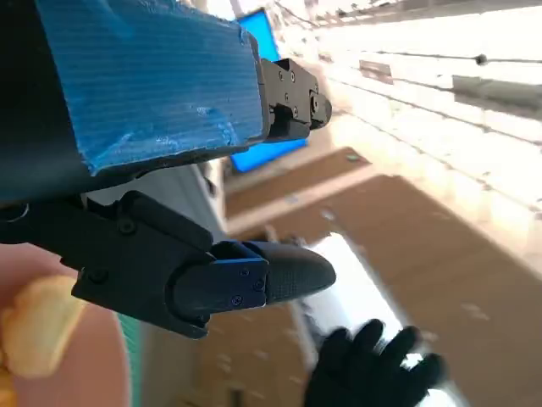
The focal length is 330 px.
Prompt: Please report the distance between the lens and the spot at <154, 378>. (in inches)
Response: It's roughly 75.4 inches from the lens.

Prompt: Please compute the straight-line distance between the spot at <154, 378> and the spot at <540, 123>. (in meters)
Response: It's about 3.569 meters.

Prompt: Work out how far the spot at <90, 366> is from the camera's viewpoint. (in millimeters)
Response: It's about 305 millimeters away.

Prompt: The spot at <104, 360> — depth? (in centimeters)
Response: The spot at <104, 360> sits about 31.0 centimeters away.

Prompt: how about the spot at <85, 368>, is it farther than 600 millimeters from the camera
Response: no

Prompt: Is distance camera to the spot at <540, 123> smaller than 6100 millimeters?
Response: yes

